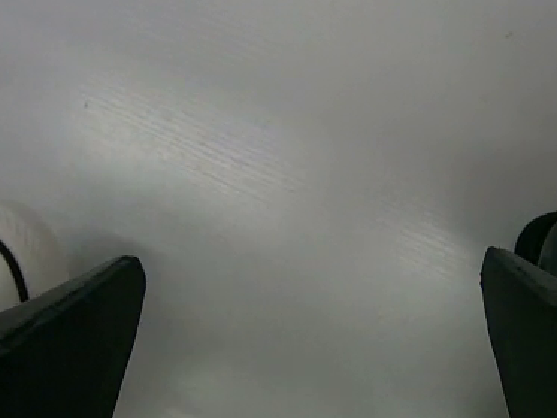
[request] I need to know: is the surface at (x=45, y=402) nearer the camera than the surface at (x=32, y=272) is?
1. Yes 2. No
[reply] 1.
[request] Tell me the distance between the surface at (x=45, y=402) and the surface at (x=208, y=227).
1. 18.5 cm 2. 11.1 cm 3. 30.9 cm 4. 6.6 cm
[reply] 3.
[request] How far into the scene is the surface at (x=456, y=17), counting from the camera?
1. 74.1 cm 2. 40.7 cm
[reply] 2.
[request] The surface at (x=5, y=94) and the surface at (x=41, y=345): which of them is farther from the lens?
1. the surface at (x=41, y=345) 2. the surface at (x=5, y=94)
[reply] 2.
